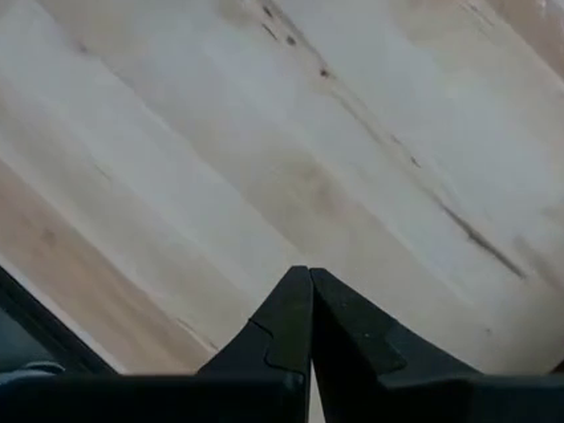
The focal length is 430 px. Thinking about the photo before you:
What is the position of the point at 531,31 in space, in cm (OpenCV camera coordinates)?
(14.4, -10.4, 25.1)

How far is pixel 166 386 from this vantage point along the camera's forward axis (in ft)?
0.111

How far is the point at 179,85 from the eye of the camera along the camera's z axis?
0.840ft

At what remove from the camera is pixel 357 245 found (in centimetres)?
26.7

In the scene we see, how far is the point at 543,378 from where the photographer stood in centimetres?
3.5

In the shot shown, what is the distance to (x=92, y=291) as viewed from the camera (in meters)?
0.272

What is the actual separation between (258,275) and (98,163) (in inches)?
4.74

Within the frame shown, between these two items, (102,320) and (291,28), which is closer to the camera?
(291,28)

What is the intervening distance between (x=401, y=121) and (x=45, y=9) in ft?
0.731

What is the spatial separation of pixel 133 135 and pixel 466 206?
207 millimetres

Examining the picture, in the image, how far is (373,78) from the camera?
0.835ft

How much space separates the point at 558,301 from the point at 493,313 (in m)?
0.040

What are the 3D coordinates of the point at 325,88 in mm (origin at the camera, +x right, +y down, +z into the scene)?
(26, -73, 255)

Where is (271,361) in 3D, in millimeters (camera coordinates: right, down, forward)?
(-2, 21, 60)

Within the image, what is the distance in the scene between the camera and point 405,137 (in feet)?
0.848

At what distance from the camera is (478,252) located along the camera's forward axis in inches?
10.50

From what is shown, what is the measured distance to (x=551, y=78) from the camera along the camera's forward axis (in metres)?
0.254

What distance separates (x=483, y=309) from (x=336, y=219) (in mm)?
109

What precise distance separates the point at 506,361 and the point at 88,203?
0.282 m
